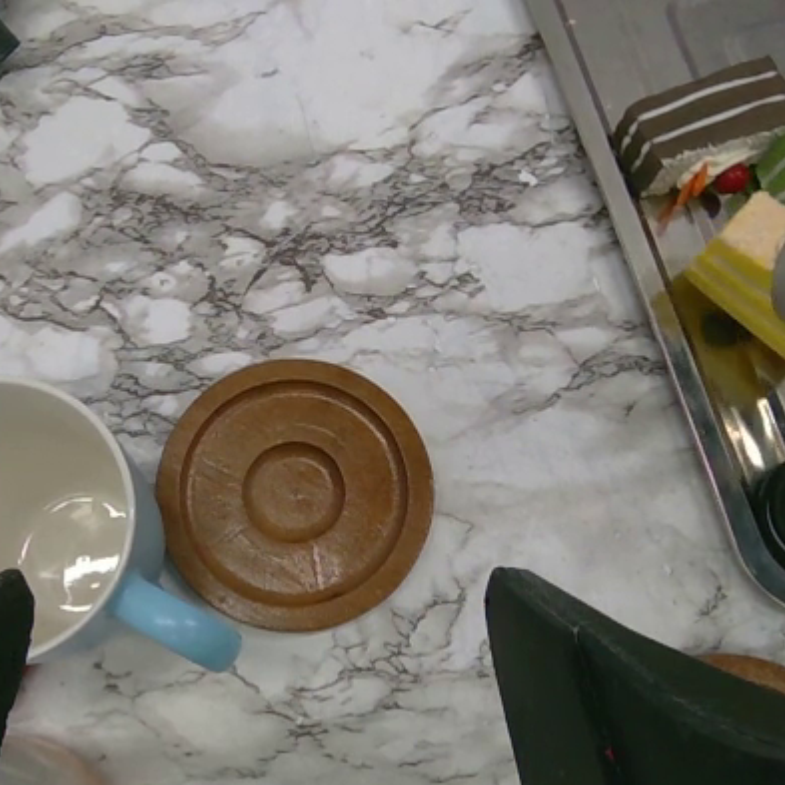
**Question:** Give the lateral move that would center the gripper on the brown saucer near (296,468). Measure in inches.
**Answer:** Right by 0.3 inches

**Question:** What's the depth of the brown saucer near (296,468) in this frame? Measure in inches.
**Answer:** 12.4 inches

